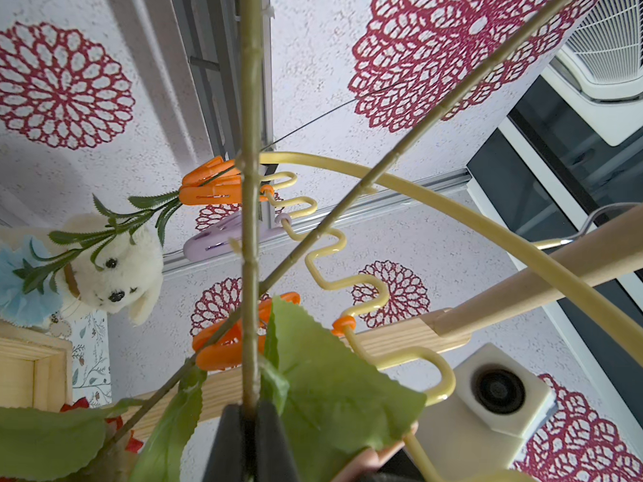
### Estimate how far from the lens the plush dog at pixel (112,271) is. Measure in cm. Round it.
33cm.

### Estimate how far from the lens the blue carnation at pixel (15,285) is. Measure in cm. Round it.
28cm.

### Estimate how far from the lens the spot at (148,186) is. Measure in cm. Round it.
53cm.

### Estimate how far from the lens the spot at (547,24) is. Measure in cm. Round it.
59cm.

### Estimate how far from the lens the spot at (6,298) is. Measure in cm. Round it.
27cm.

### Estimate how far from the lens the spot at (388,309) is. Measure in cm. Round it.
79cm.

